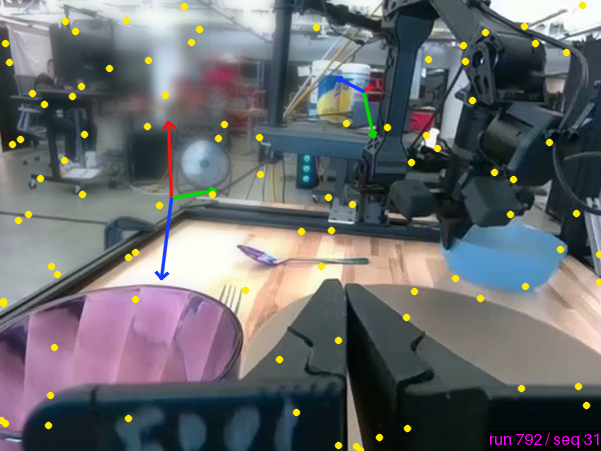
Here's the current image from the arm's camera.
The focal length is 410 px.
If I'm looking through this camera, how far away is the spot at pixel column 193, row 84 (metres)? 3.2 m
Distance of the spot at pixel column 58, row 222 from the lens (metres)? 2.7 m
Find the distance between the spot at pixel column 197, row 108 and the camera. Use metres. 3.2 m
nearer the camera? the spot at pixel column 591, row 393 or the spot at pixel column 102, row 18 the spot at pixel column 591, row 393
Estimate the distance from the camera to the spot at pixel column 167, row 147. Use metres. 3.5 m
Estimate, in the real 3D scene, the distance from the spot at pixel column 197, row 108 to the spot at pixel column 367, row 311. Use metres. 3.4 m
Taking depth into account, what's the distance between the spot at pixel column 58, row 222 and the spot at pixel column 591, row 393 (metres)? 3.1 m
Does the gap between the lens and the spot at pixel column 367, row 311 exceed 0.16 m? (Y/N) N
